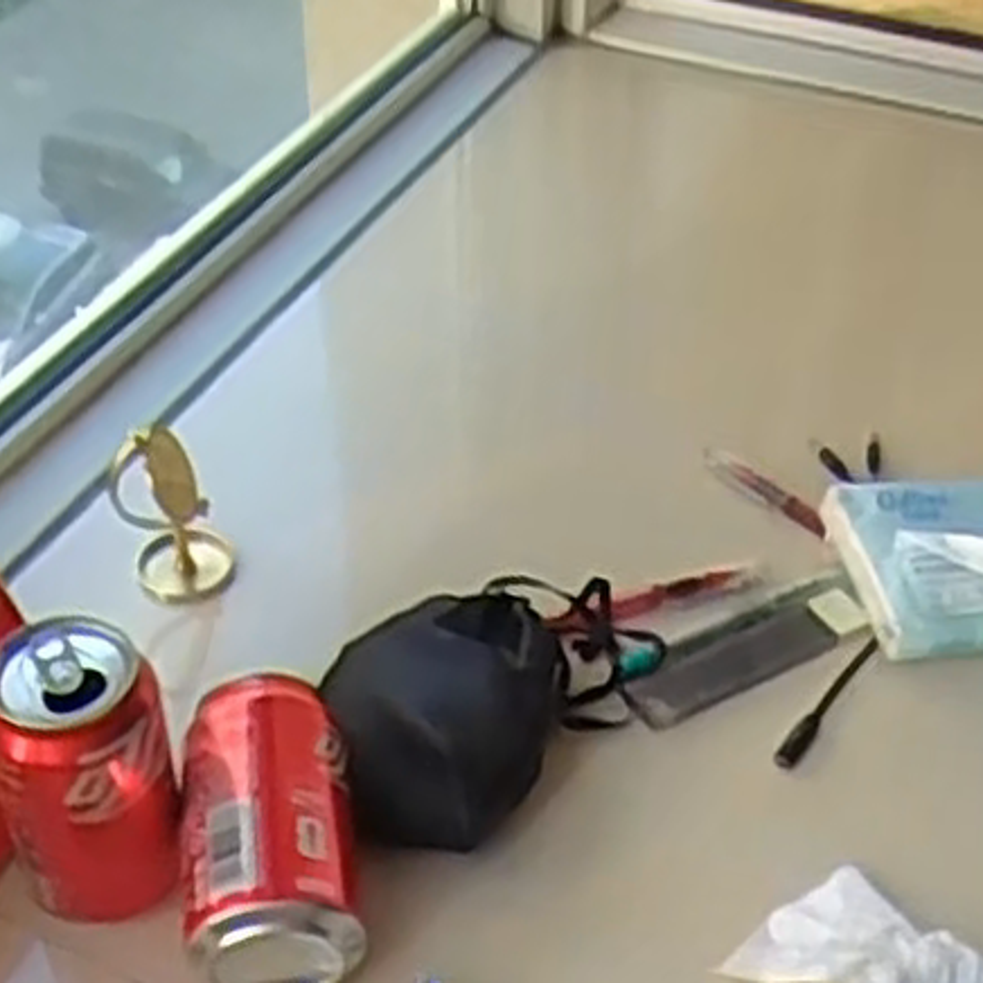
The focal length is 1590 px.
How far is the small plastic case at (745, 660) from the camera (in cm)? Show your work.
Opposite edges: (630, 705), (854, 596)
Physical span ≈ 11.1 cm
Span in pixels = √((854 − 630)² + (705 − 596)²) = 249 px
Depth = focal length × physical span / span in pixels = 1590 × 11.1 / 249 = 70.9 cm
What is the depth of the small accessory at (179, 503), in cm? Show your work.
Opposite edges: (127, 436), (203, 600)
Physical span ≈ 8.5 cm
Span in pixels = √((203 − 127)² + (600 − 436)²) = 181 px
Depth = focal length × physical span / span in pixels = 1590 × 8.5 / 181 = 74.7 cm
